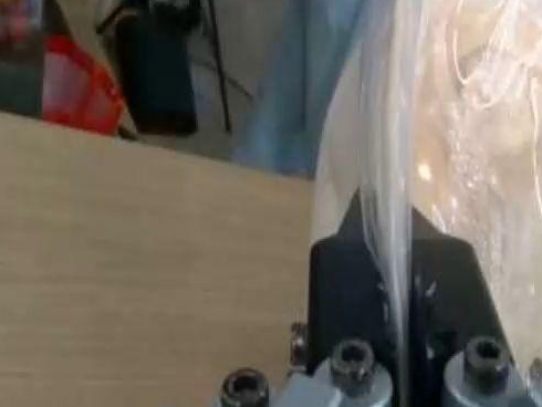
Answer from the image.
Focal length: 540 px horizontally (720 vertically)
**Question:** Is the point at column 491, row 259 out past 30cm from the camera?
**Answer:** nope

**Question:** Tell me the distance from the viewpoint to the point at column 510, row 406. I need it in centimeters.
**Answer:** It's about 8.2cm away.

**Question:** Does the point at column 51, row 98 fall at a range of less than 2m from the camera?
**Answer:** yep

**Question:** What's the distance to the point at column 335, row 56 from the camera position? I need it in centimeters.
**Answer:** About 108.3cm from the camera.

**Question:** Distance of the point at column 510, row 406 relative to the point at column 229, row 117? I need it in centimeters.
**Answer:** Looks like 203.9cm.

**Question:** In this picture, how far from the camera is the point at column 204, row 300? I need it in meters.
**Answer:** It's roughly 0.531m from the lens.

